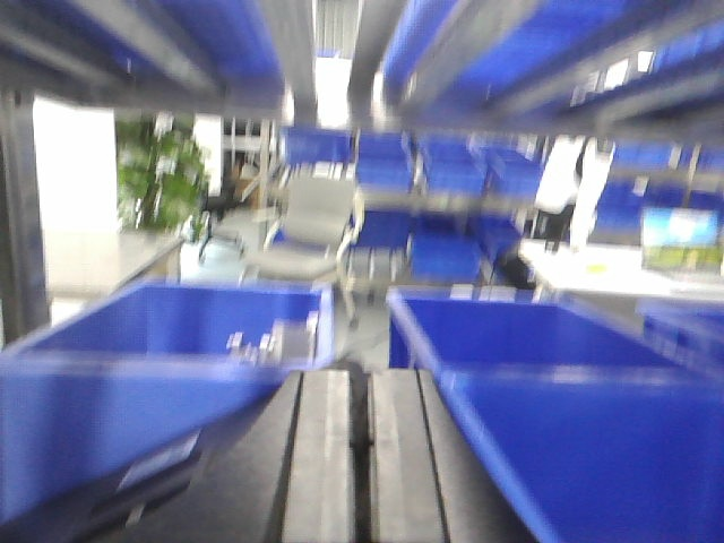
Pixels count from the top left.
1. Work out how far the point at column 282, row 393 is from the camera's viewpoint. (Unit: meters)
0.103 m
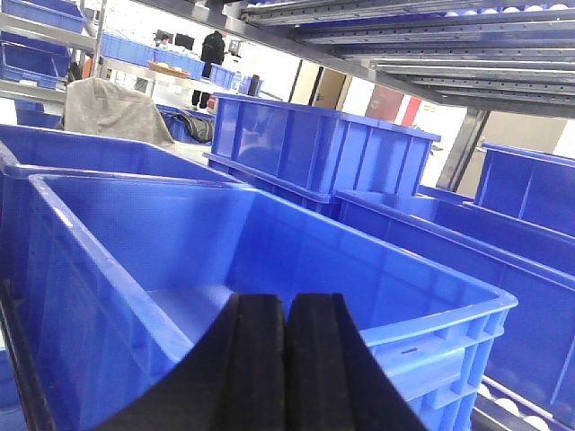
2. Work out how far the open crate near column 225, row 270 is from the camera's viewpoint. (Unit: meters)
0.698 m
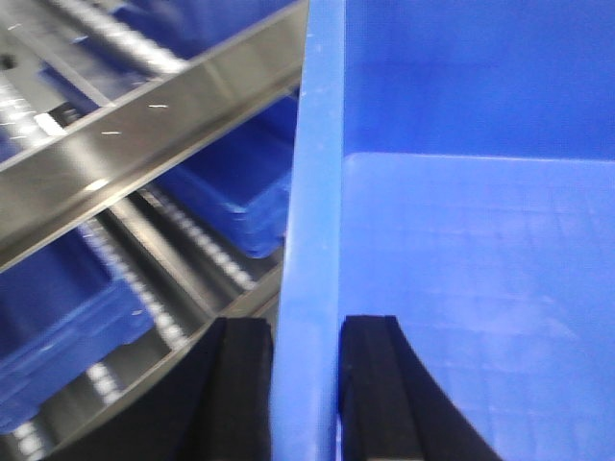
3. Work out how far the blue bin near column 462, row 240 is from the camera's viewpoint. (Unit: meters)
0.301 m
